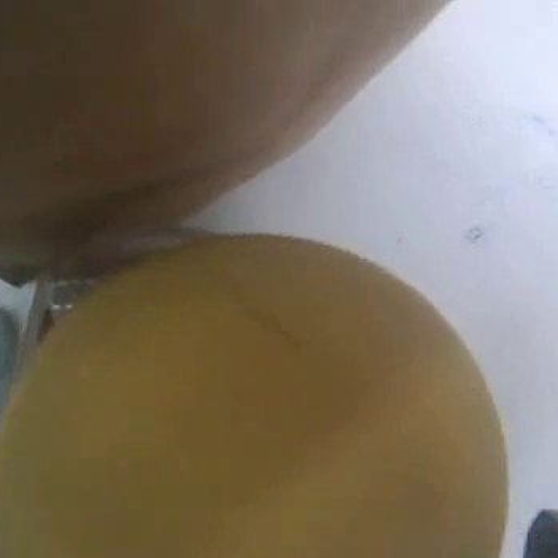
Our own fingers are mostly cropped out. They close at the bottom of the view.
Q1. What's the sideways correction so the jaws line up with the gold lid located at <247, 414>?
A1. right: 0.004 meters

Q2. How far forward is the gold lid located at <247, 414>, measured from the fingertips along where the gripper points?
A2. 0.016 meters

